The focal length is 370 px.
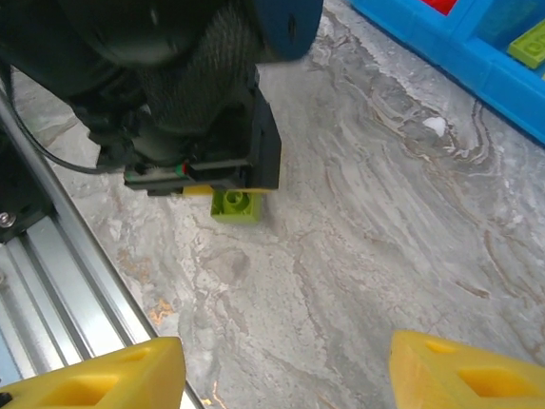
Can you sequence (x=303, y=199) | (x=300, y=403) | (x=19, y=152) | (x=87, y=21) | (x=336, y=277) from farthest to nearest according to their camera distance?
(x=19, y=152) → (x=303, y=199) → (x=336, y=277) → (x=300, y=403) → (x=87, y=21)

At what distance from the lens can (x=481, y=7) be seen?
0.908ft

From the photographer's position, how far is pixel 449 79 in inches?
13.78

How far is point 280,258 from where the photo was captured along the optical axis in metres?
0.29

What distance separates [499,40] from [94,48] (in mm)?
353

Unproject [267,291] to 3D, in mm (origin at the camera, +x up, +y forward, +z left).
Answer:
(-66, 279, 3)

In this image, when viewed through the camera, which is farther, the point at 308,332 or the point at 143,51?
the point at 308,332

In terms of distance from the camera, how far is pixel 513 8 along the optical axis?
298 millimetres

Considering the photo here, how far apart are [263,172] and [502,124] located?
0.783 feet

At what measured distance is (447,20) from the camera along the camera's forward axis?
0.30 m

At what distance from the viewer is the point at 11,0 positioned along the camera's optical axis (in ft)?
0.36

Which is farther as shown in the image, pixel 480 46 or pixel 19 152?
pixel 19 152

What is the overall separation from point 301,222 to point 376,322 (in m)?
0.10

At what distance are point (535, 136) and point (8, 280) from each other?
1.448 feet

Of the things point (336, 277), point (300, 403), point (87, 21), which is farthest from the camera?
point (336, 277)

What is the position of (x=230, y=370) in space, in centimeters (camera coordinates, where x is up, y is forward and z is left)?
(-11.6, 25.7, 2.9)

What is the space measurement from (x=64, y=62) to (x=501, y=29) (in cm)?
34.2

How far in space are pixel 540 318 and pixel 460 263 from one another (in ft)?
0.20

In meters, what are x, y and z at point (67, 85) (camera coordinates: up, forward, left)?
(0.044, 0.138, 0.075)

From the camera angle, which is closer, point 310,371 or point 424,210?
point 310,371

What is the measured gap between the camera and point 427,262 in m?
0.28

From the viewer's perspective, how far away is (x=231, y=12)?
8.6cm

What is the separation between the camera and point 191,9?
8.8 cm
